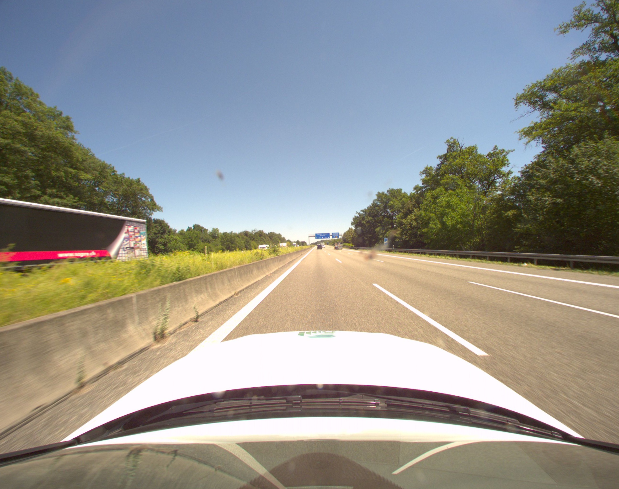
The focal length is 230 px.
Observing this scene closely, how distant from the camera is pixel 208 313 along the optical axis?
5297mm

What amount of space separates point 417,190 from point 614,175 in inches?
1860

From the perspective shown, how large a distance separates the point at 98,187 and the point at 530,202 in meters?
67.6

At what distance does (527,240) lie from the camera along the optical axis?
18.3m

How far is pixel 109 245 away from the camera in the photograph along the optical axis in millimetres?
13732

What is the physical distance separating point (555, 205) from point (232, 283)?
21067 mm

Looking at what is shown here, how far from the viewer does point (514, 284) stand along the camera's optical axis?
8285 millimetres

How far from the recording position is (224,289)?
6846 mm

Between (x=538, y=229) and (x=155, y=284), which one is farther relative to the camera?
(x=538, y=229)

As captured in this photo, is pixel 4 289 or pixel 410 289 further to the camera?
pixel 410 289

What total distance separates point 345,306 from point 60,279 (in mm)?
5197

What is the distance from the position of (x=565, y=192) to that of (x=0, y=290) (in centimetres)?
2358

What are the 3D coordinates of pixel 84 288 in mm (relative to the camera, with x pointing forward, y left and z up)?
(3088, 3061, -602)

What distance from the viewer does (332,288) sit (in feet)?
27.1

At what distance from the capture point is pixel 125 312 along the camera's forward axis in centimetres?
340

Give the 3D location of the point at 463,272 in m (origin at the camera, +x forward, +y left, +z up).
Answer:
(12.07, -7.82, -1.49)

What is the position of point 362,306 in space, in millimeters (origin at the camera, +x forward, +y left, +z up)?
(5747, -1199, -1552)

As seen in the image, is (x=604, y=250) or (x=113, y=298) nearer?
(x=113, y=298)

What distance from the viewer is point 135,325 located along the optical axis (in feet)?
11.6

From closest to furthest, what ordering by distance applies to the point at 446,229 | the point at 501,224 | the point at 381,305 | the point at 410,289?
the point at 381,305, the point at 410,289, the point at 501,224, the point at 446,229

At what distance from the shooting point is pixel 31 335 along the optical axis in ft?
7.47

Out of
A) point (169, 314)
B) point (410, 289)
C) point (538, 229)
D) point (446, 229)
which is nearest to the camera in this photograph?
point (169, 314)

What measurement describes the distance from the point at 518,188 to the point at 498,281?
19323 mm
